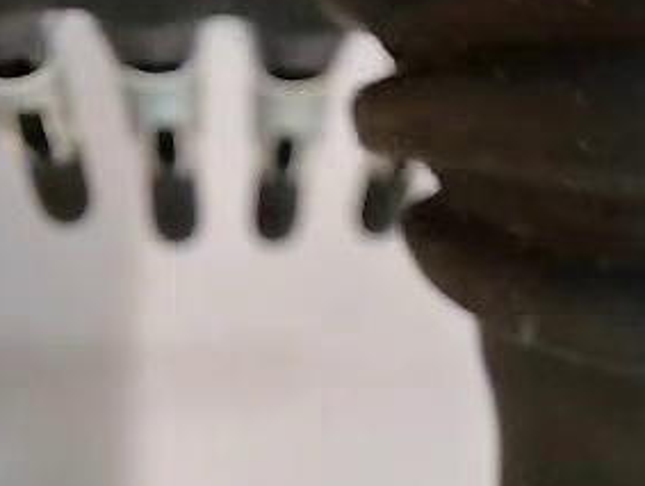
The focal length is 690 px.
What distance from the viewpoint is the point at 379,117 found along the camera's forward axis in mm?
99

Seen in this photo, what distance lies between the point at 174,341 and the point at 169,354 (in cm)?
1.5

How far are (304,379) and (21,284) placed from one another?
27.9 cm

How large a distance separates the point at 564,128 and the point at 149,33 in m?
0.105

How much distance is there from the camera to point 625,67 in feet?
0.241

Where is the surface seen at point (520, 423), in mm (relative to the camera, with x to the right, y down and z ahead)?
(56, 52, 203)

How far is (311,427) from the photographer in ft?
2.054

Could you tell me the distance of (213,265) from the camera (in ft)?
2.231

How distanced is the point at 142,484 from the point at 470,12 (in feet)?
1.780

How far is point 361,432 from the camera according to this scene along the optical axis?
0.640m

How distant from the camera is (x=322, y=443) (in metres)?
0.622

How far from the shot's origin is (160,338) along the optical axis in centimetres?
62.2

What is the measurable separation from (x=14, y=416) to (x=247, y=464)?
0.208m

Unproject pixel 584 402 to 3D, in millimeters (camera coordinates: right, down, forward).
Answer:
(57, 36, 161)

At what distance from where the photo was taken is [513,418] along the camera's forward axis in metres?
0.206

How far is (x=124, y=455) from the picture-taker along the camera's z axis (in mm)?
554

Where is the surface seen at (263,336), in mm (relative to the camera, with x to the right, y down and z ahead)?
(-55, 89, 658)
